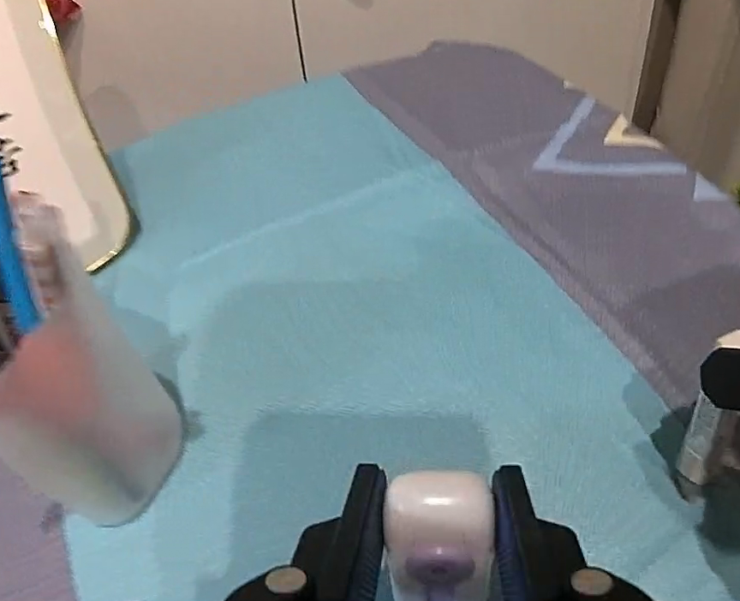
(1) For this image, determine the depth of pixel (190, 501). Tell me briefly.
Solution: Depth: 7.3 in.
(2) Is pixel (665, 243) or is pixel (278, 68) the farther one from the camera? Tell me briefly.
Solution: Pixel (278, 68), by depth.
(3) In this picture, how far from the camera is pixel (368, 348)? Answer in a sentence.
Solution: It's roughly 8.8 in from the lens.
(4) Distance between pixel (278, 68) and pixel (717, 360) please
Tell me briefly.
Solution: approx 22.5 in
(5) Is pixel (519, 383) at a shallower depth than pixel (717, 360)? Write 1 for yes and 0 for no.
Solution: 0
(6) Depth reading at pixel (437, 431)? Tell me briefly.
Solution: Roughly 7.6 in from the viewpoint.
